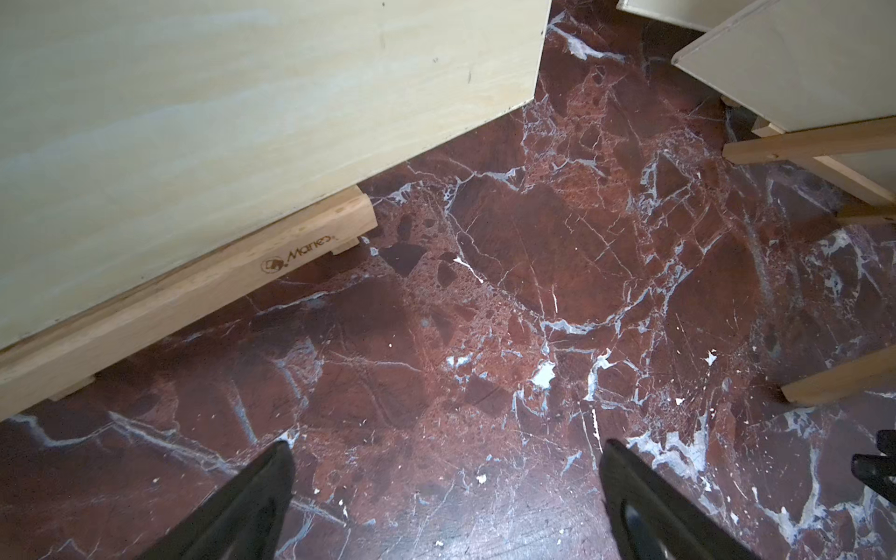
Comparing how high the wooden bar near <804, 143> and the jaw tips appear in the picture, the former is higher.
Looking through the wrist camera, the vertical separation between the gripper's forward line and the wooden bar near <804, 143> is 0.06 m up.
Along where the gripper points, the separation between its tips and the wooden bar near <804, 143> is 0.22 m.
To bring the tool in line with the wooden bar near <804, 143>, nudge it right.
